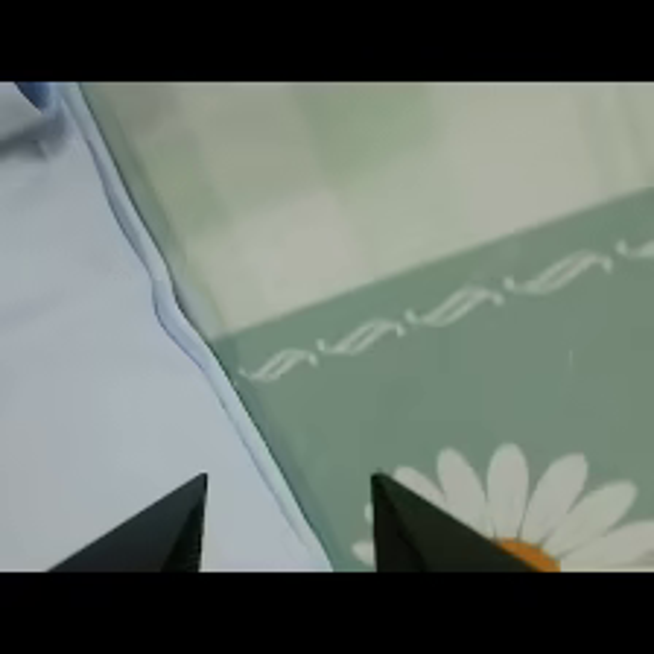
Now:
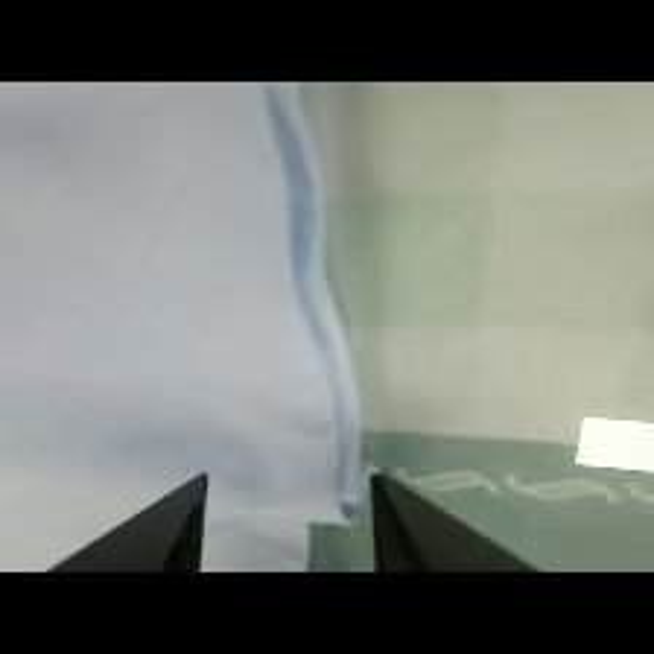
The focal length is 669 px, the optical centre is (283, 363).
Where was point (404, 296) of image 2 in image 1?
[225, 236]
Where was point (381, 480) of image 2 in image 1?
on the gripper
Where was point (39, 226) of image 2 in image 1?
out of view
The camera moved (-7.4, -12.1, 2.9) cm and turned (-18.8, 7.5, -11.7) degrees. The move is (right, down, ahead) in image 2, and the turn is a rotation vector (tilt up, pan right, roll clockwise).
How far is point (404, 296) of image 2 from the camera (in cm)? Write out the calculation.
Match in image 1: (225, 236)
Lens distortion: small
Without the rotation = (225, 236) rotated by (18.8, -7.5, 11.7) degrees = (177, -41)
Parallax in y = -41 - 296 = -337 px
Pixels from centre = -41 - 363 = -404 px
Depth = (focal length * move down - pixels from centre * move ahead) / parallax = (669 * (-12.1) - (-404) * 2.9) / (-337) = (-8094.9 - (-1171.6)) / (-337) = -6923.3 / (-337) = 20.5 cm
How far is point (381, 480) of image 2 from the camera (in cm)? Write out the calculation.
Match in image 1: it moves with the camera, so can't triangulate
Depth by eye ~ 18.9 cm
